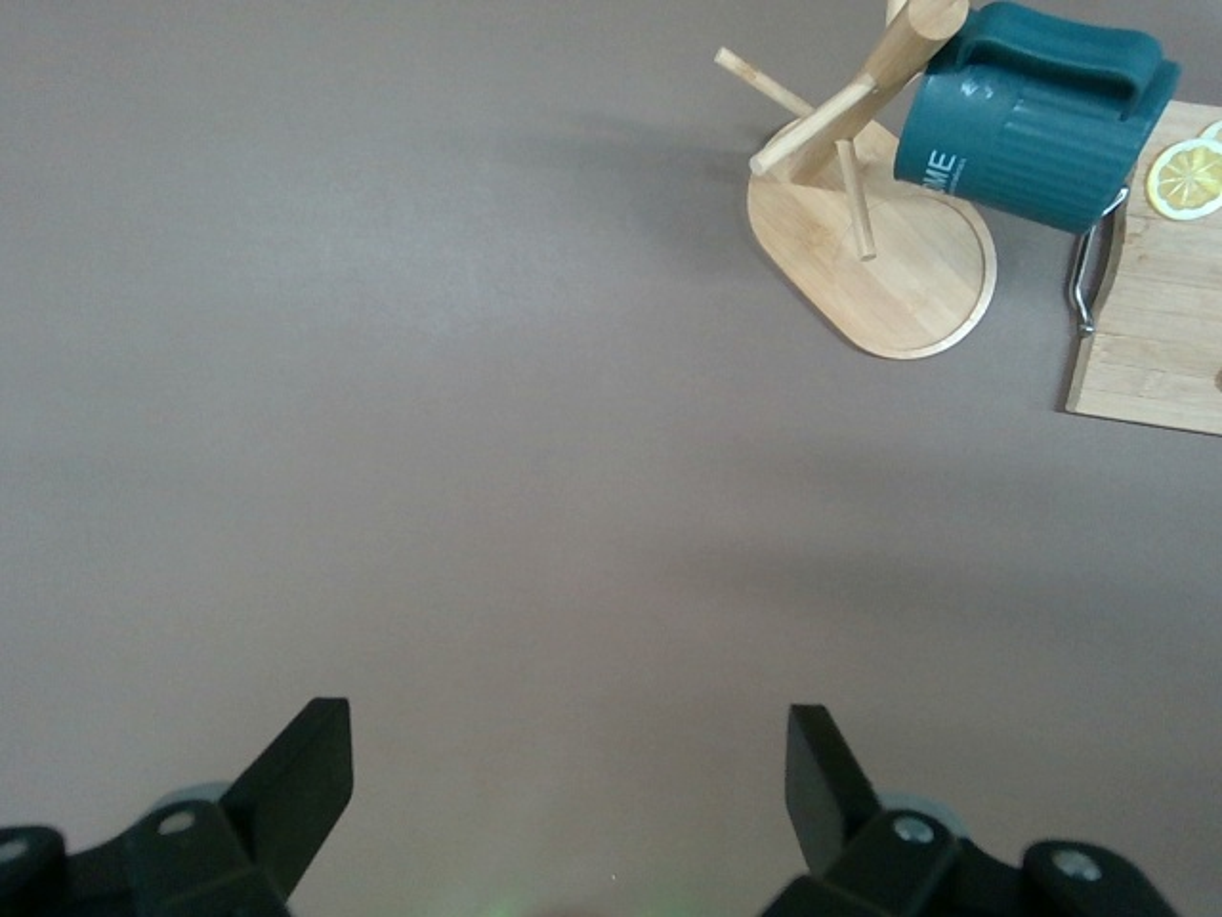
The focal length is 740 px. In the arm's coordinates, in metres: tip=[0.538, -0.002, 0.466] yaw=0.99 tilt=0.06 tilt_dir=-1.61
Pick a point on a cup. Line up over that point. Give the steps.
Cup: pixel (1032, 113)
Where the gripper would land: (634, 473)
Error right in the picture ~ 0.186 m
Error up in the picture ~ 0.192 m
Picture right, in the arm's axes = (cos(yaw), sin(yaw)) = (cos(0.99), sin(0.99)) = (0.549, 0.836)
Picture up, in the arm's axes = (-sin(yaw), cos(yaw)) = (-0.836, 0.549)
Move = error right * picture right + error up * picture up = 0.186 * (0.549, 0.836) + 0.192 * (-0.836, 0.549) = (-0.058, 0.261) m
Goal = tip + move = (0.538, -0.002) + (-0.058, 0.261) = (0.480, 0.259) m
Length of the move = sqrt((-0.058)**2 + 0.261**2) = 0.267 m
Lined up to begin with (within 0.02 m)? 0.267 >= 0.02, so no
